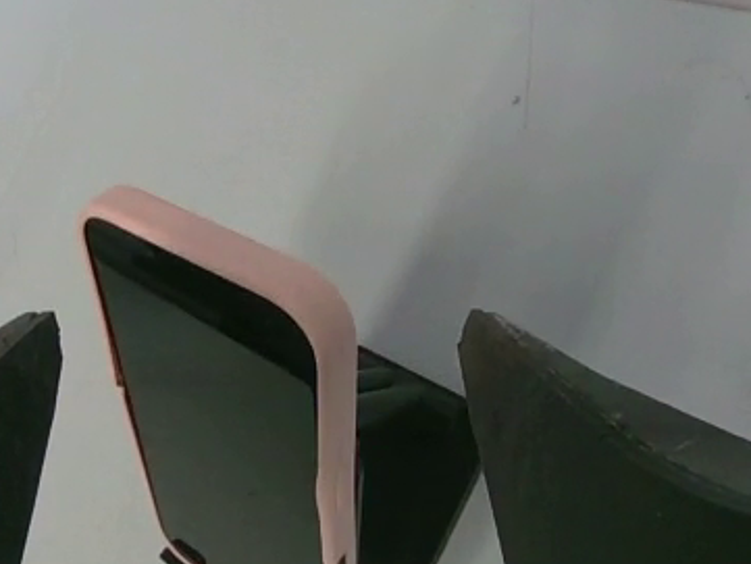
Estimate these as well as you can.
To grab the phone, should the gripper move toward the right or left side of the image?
left
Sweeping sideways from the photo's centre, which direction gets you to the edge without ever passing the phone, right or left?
right
